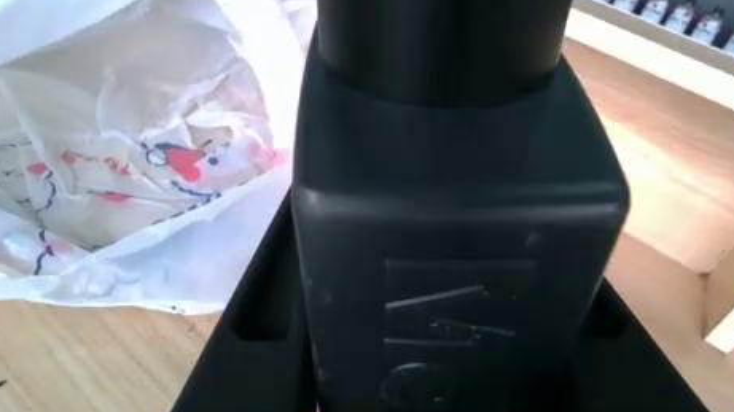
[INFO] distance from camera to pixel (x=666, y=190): 0.451 m
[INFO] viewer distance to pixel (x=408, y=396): 0.074 m
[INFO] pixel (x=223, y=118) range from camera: 0.433 m
